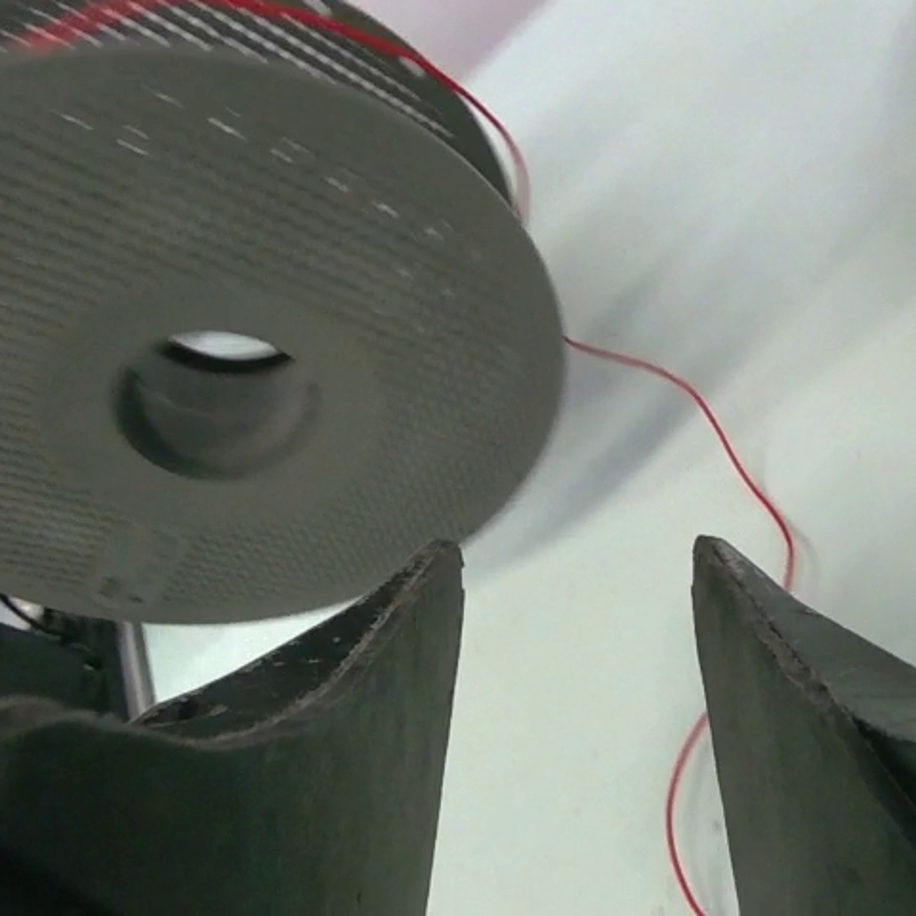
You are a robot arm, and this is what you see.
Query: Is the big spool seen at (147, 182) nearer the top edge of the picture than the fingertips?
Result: Yes.
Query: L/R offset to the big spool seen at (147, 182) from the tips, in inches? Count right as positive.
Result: -3.6
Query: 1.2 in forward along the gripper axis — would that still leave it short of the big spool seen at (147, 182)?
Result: Yes.
